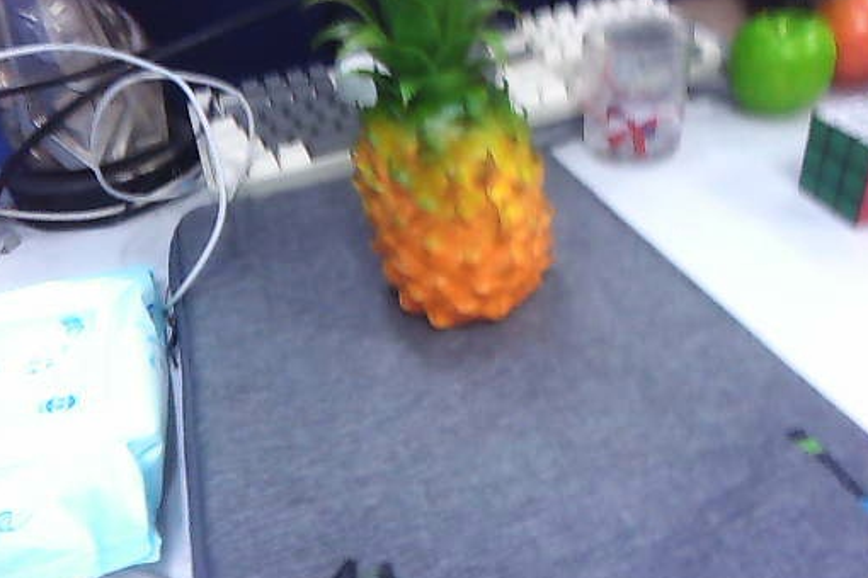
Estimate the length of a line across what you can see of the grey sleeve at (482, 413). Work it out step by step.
True size ≈ 29.5 cm
Edge pixels: (188, 413), (843, 413)
Apparent size = 843 − 188 = 655 px
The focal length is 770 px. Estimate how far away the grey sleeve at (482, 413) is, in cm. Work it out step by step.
Distance = focal length × true size ÷ apparent size = 770 × 29.5 ÷ 655 = 34.7 cm
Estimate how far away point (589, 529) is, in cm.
29.4
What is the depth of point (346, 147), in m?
0.576
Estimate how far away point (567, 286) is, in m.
0.430
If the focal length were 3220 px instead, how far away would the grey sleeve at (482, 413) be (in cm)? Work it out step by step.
Distance = focal length × true size ÷ apparent size = 3220 × 29.5 ÷ 655 = 145.0 cm
